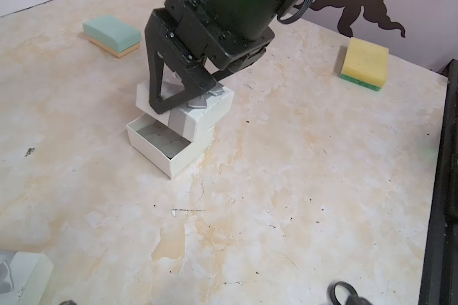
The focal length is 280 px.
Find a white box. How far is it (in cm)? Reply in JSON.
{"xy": [166, 147], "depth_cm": 30.2}
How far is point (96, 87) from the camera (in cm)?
39.2
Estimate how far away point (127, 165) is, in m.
0.316
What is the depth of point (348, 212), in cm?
30.8
